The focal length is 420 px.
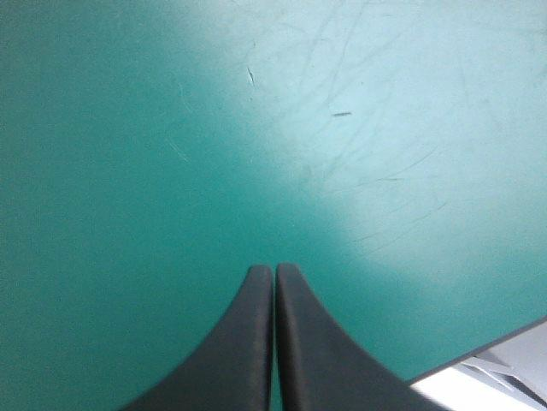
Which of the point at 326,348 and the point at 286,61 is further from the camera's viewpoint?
the point at 286,61

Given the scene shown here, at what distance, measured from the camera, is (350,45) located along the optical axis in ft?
0.701

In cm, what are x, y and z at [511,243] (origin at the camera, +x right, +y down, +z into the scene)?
(11.4, 2.8, 20.2)

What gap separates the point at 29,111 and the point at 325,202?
164mm

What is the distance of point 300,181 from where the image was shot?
213 mm

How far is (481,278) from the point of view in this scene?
0.203 m

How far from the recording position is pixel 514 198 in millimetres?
203

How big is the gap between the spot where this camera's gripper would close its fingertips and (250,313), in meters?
0.032

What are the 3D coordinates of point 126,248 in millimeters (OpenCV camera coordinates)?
(-74, 33, 220)

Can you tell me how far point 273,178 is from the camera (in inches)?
8.44

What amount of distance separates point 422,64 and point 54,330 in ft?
0.757

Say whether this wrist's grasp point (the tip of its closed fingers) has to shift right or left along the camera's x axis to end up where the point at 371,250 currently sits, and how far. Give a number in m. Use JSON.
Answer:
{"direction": "right", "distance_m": 0.048}

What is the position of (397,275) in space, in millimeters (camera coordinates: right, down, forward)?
(62, 44, 207)

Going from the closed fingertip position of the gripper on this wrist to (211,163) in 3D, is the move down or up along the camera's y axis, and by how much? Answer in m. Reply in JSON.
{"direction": "up", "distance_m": 0.042}

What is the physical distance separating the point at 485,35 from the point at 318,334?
188mm

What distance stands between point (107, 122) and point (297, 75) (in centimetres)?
10.2

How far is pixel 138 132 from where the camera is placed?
0.222 m

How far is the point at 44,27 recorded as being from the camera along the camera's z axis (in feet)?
0.753

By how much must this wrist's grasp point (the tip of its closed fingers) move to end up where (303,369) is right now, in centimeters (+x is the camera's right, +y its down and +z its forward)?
(0.4, -0.2, -5.1)

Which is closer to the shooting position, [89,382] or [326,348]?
[326,348]

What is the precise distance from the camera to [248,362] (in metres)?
0.071

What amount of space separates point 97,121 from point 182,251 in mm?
82

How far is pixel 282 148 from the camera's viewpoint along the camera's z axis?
21.5cm

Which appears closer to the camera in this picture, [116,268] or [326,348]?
[326,348]

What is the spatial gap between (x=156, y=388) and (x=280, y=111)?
0.550 feet
